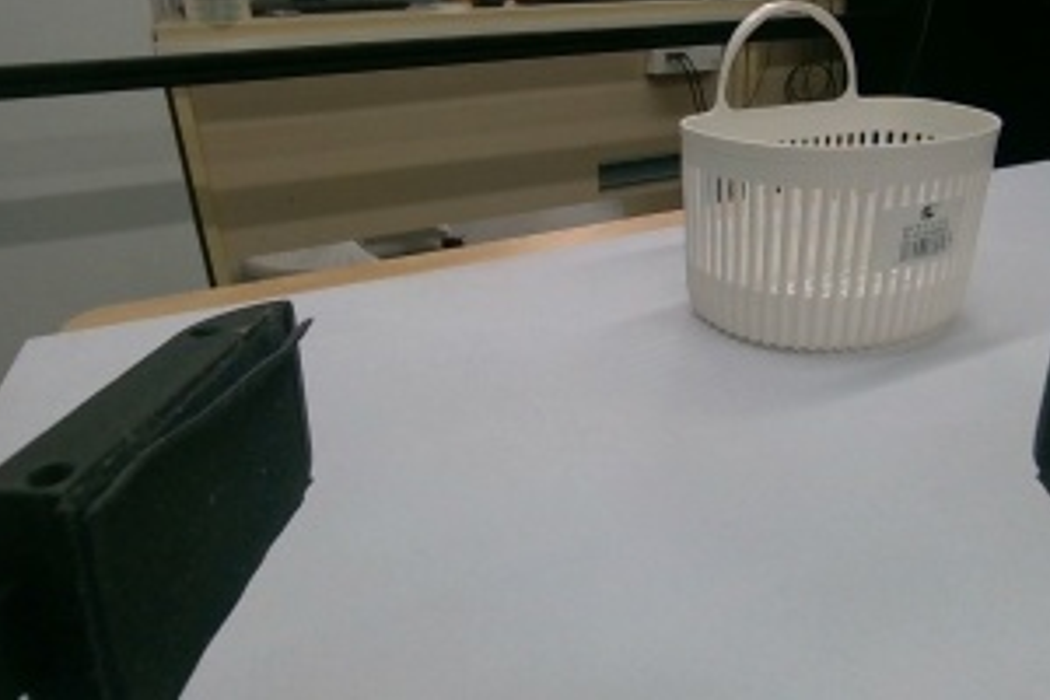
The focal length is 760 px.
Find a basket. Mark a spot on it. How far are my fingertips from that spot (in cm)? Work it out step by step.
Where the fingertips would meet: pixel (654, 330), depth ~ 11.4 cm
Basket: pixel (838, 183), depth ~ 32.7 cm
Ahead = object depth - fingertip depth = 32.7 - 11.4 = 21.3 cm
Right of the fingertips ~ 9.8 cm
Down from the fingertips ~ -4.9 cm
Total distance = sqrt(ahead**2 + right**2 + down**2) = sqrt(21.3**2 + 9.8**2 + (-4.9)**2) = 24.0 cm
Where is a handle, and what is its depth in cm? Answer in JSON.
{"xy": [782, 8], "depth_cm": 40.7}
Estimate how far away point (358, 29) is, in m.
1.350
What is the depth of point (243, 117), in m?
1.340
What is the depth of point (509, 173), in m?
1.598
